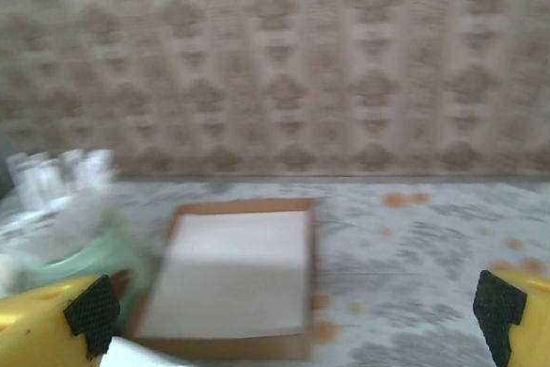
Question: would 100 millimeters of forward travel leave the gripper short of the brown cardboard box seen at column 292, row 347
(yes/no)
Answer: Yes.

Question: The brown cardboard box seen at column 292, row 347 relative to the end effector axis, up/down, as seen from the wrist camera in millimeters? Reply in plain English.
Answer: 294 millimeters down in the tool frame.

